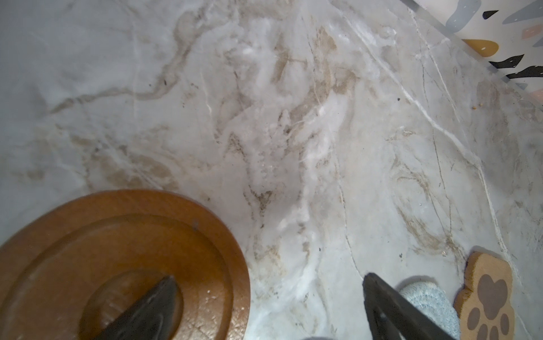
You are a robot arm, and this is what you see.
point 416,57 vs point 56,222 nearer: point 56,222
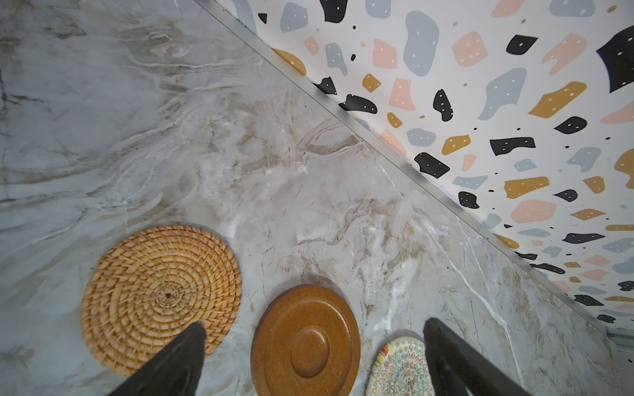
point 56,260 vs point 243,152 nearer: point 56,260
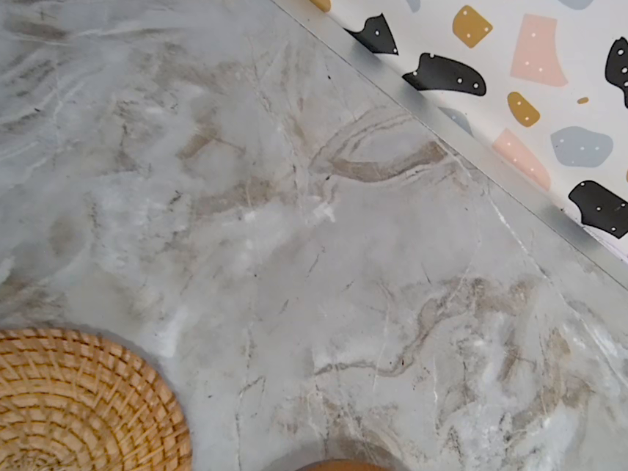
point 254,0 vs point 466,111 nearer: point 254,0
